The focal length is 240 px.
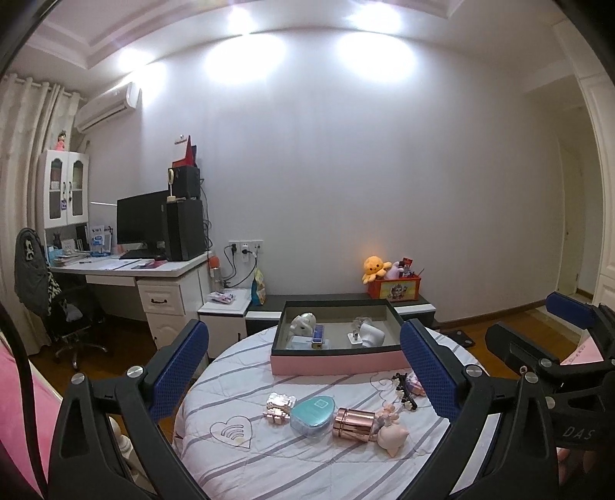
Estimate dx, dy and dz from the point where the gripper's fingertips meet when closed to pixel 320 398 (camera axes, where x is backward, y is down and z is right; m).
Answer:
(-0.169, 0.177, 0.027)

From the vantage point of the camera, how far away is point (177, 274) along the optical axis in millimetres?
1093

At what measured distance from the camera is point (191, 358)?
87mm

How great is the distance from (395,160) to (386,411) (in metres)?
1.578

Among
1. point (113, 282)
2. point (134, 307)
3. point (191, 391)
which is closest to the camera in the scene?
point (191, 391)

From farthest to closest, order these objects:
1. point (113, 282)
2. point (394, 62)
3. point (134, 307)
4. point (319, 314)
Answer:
point (134, 307), point (394, 62), point (113, 282), point (319, 314)

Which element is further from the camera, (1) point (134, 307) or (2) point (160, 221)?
(1) point (134, 307)

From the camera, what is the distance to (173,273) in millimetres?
1085

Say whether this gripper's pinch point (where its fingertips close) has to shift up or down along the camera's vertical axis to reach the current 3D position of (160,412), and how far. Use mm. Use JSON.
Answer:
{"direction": "down", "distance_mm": 21}

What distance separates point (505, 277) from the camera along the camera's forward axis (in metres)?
1.599

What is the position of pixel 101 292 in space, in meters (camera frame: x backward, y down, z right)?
(-1.739, 0.399, -2.039)

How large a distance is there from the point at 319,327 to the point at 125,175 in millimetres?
2006

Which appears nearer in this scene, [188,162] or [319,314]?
[319,314]

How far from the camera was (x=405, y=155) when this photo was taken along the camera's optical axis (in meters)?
1.460

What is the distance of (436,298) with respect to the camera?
1.640 m

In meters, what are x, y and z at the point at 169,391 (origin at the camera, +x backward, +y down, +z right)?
(-0.066, 0.051, -0.049)

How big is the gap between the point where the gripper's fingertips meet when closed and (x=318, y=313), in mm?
491

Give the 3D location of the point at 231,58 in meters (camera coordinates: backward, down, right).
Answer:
(-1.334, -1.544, -0.562)

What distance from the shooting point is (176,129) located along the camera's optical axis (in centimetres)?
144.1

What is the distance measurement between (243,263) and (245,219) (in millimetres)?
299

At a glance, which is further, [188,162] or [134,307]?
[134,307]

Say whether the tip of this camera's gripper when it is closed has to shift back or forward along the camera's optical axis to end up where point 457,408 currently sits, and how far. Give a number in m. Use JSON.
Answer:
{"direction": "back", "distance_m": 0.078}

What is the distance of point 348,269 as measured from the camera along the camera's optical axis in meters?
1.605

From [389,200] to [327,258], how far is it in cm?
59.3

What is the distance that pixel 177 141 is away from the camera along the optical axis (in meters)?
1.243

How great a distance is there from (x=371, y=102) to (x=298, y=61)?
634 mm

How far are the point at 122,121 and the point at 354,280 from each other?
2436mm
